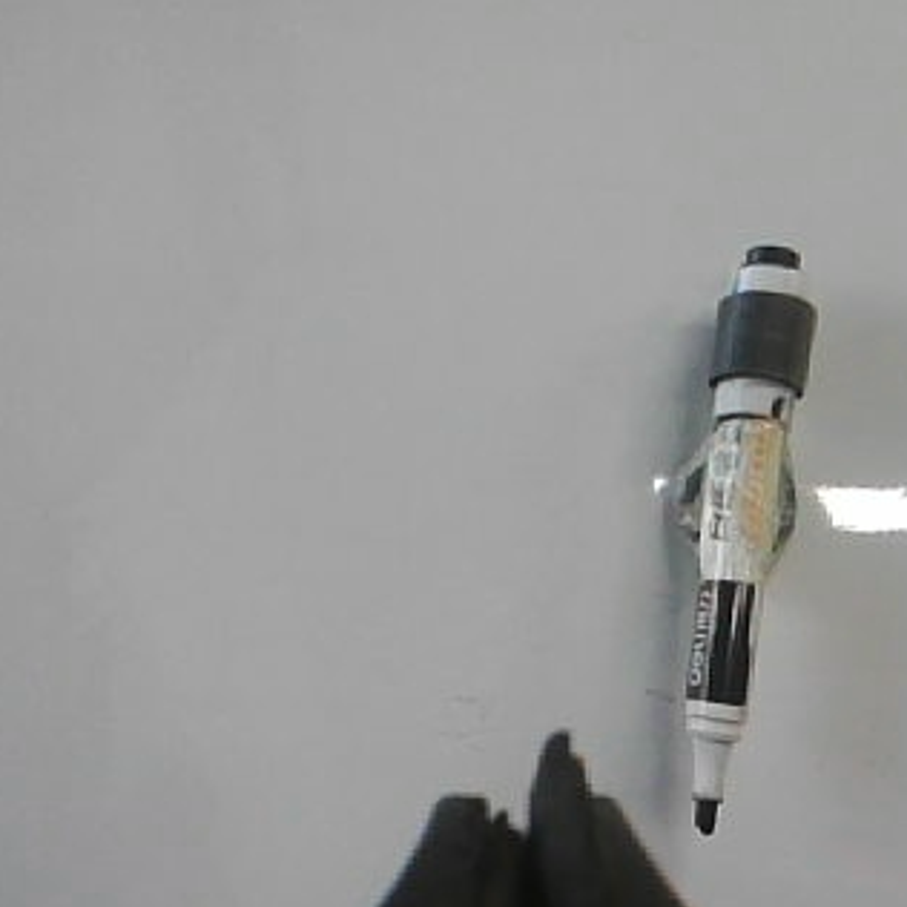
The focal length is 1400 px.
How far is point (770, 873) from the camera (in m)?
0.35
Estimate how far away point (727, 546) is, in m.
0.33
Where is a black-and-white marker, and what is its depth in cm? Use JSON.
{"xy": [739, 535], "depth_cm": 32.7}
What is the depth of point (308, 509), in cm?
35.5
